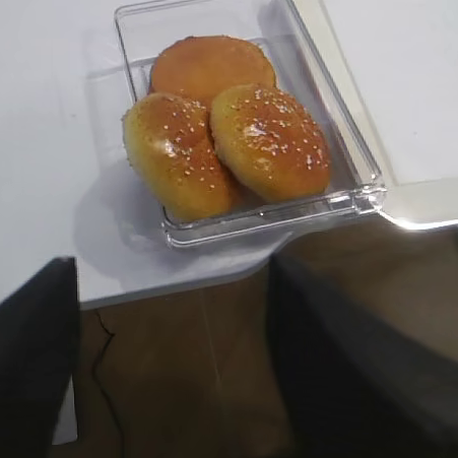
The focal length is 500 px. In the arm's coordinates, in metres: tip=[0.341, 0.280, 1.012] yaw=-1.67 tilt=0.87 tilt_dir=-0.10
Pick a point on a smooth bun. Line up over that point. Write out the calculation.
Smooth bun: pixel (211, 65)
Spot straight below the gripper: (165, 401)
Gap right in the image ≈ 0.035 m
Gap up in the image ≈ 0.225 m
Image right, in the arm's axes = (cos(yaw), sin(yaw)) = (cos(-1.67), sin(-1.67)) = (-0.099, -0.995)
Image up, in the arm's axes = (-sin(yaw), cos(yaw)) = (0.995, -0.099)
Move = gap right · image right + gap up · image up = 0.035 · (-0.099, -0.995) + 0.225 · (0.995, -0.099) = (0.220, -0.057) m
New position = tip + move = (0.341, 0.280) + (0.220, -0.057) = (0.561, 0.223) m
Length of the move = √(0.220² + (-0.057)²) = 0.227 m
Lined up before moving (within 0.02 m)? 0.227 ≥ 0.02, so no
